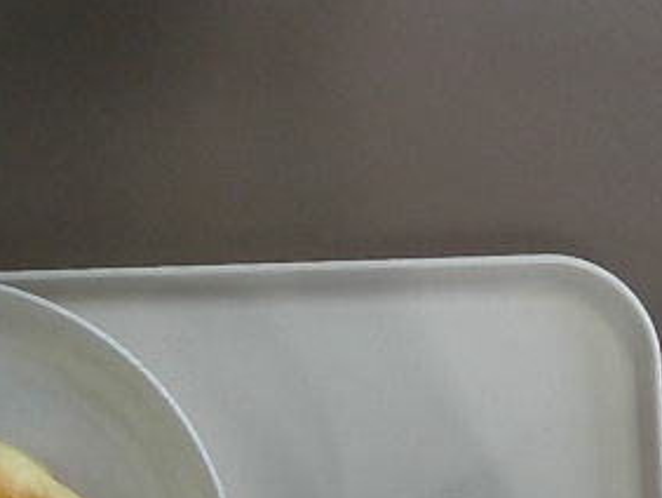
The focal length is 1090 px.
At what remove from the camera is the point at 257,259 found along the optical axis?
35.2cm

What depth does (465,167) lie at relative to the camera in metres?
0.351

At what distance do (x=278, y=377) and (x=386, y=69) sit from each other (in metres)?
0.106

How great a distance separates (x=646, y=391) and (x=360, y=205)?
108mm

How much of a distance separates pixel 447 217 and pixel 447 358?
0.149ft

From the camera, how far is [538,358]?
341mm

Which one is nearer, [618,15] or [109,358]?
[109,358]

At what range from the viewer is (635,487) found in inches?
13.20

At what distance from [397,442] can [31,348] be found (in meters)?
0.116

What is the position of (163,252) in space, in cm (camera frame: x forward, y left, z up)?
(35.4, 5.4, -0.1)

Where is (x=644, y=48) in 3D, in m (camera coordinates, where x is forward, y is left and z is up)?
(0.350, -0.103, 0.066)

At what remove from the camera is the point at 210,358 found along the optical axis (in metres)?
0.349

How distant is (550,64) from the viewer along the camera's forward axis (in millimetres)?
352

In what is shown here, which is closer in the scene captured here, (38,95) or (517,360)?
(517,360)

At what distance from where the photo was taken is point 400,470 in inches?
13.43

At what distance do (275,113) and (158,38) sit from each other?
0.047 m

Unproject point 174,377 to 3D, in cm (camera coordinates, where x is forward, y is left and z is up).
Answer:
(34.9, 4.9, -4.1)

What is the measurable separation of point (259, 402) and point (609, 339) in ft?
0.370

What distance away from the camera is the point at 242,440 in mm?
345

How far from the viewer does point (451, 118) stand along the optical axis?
13.89 inches

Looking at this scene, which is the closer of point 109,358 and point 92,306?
point 109,358
